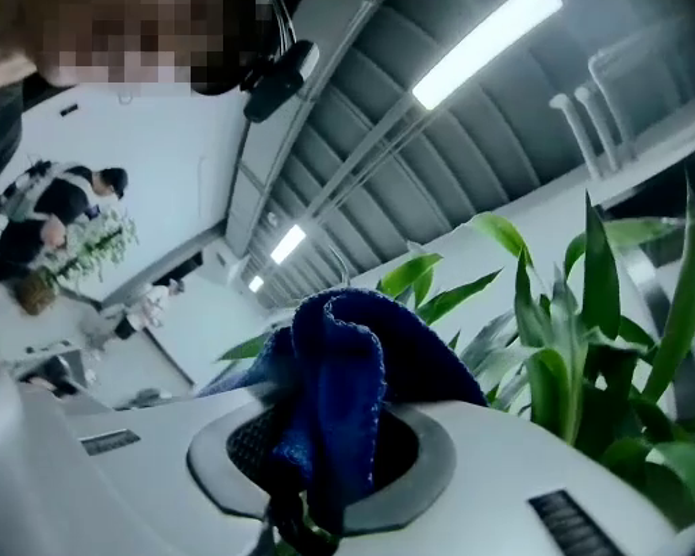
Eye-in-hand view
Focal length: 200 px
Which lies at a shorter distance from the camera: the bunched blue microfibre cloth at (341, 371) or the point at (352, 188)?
In the depth comparison of the bunched blue microfibre cloth at (341, 371) and the point at (352, 188), the closer one is the bunched blue microfibre cloth at (341, 371).
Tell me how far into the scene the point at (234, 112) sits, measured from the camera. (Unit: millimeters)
Measured from the camera, the point at (234, 112) is 1948 millimeters away.
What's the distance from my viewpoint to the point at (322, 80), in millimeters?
From the viewpoint of this photo, the point at (322, 80) is 1285 millimeters away.
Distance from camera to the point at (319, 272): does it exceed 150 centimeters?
yes
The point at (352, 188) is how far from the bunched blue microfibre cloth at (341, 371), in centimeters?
The real-world distance between the bunched blue microfibre cloth at (341, 371) and the point at (352, 188) is approximately 239.0 centimeters.
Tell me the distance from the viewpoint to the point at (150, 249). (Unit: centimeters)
Measured from the camera, the point at (150, 249) is 270.1 centimeters away.
